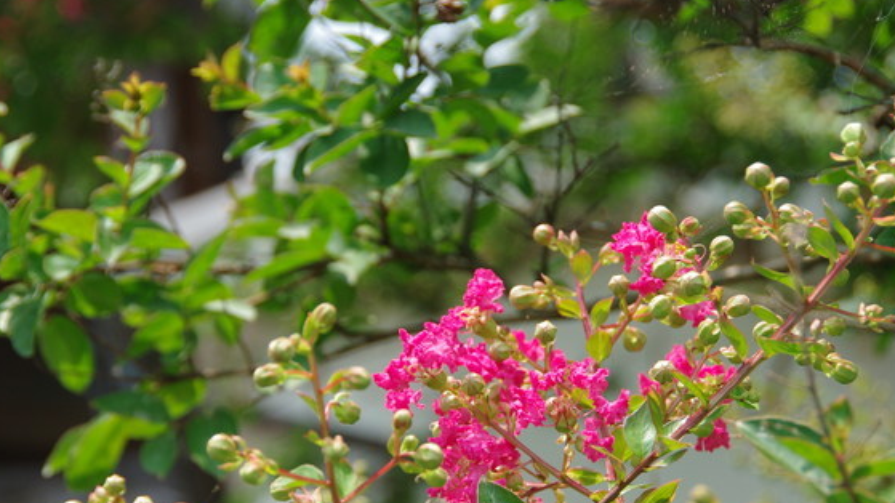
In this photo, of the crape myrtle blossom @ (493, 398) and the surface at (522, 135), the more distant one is the surface at (522, 135).
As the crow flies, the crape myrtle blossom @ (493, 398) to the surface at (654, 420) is 6.6 centimeters.
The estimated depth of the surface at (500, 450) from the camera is 85.8 centimeters.
